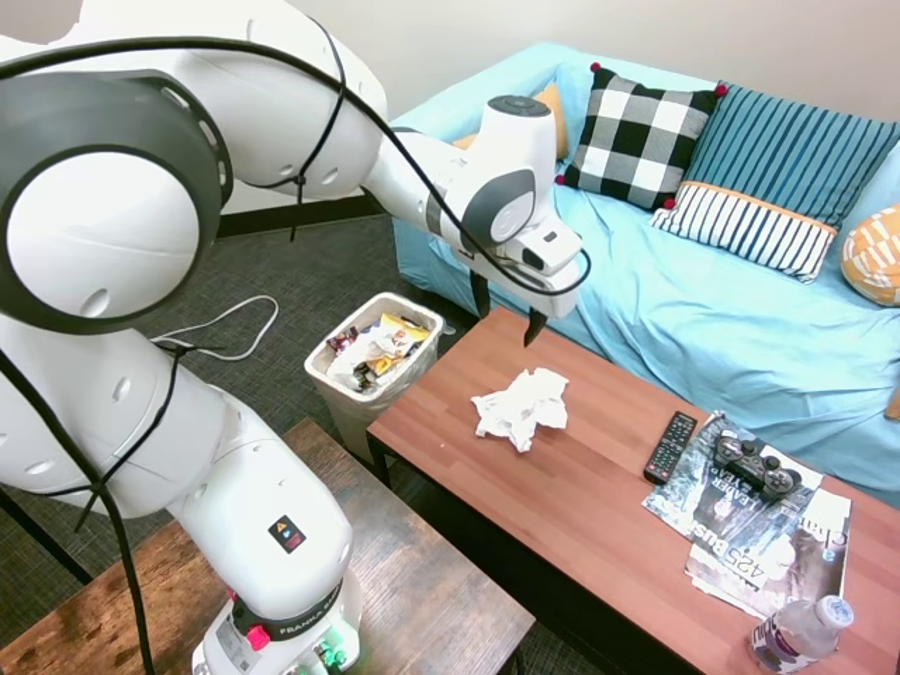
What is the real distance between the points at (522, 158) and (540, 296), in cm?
19.6
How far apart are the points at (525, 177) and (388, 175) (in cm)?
14.4
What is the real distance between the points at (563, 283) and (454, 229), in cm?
17.5
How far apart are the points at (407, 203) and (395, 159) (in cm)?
4.6
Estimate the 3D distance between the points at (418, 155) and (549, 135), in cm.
14.0
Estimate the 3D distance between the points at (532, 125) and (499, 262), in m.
0.21
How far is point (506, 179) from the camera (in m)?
0.55
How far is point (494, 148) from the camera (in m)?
0.56
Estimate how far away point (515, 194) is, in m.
0.55
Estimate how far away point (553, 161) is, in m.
0.61
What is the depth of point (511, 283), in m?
0.74
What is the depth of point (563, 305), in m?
0.69
